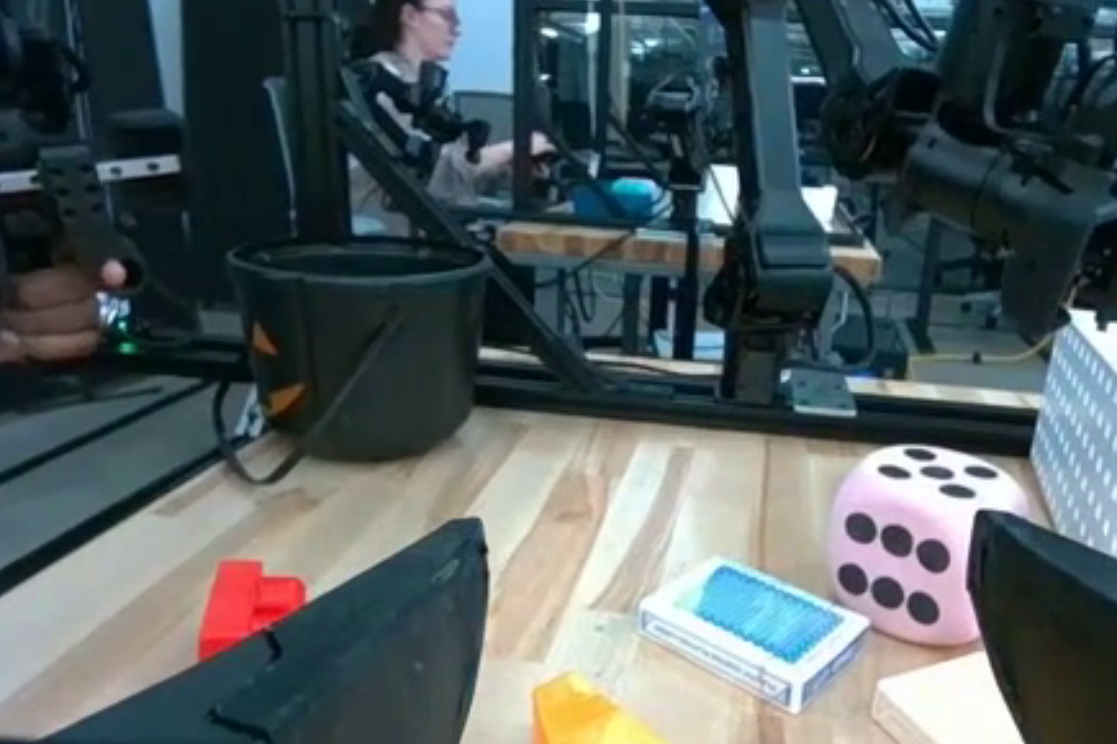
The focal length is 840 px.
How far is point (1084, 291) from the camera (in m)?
0.395
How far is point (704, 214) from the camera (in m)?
1.734
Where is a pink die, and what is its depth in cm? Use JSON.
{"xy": [915, 491], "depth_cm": 40.2}
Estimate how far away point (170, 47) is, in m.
3.221
